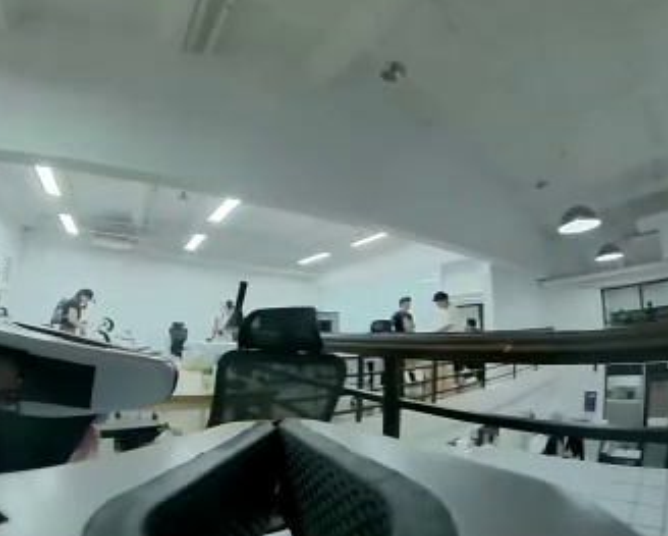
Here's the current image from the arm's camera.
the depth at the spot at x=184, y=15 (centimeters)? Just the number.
181.7
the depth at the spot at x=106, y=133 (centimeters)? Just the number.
174.1
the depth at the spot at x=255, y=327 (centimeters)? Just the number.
114.9
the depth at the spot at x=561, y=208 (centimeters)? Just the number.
496.6
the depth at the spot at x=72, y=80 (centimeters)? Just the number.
156.8
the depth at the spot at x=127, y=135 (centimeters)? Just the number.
183.2
